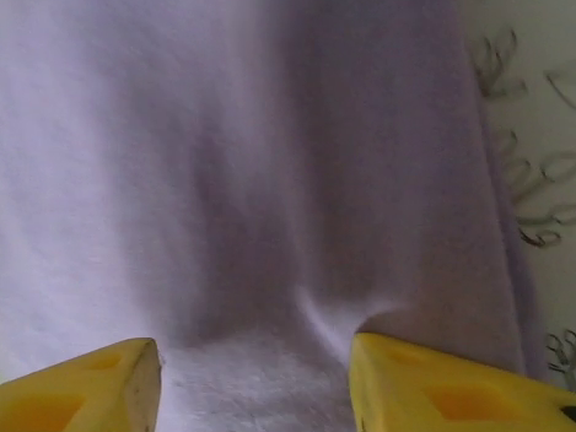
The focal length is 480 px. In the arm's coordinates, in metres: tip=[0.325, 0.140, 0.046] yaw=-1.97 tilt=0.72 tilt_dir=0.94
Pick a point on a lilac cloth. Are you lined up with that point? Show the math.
Lilac cloth: pixel (173, 111)
Where the gripper would land if it went straight down: (316, 310)
Error right in the picture ≈ -0.042 m
Error up in the picture ≈ 0.042 m
Picture right, in the arm's axes = (cos(yaw), sin(yaw)) = (cos(-1.97), sin(-1.97)) = (-0.389, -0.921)
Picture up, in the arm's axes = (-sin(yaw), cos(yaw)) = (0.921, -0.389)
Move = error right × picture right + error up × picture up = -0.042 × (-0.389, -0.921) + 0.042 × (0.921, -0.389) = (0.055, 0.022) m
New position = tip + move = (0.325, 0.140) + (0.055, 0.022) = (0.380, 0.162) m
Length of the move = √(0.055² + 0.022²) = 0.059 m
Lined up (within 0.02 m)? 0.059 ≥ 0.02, so no
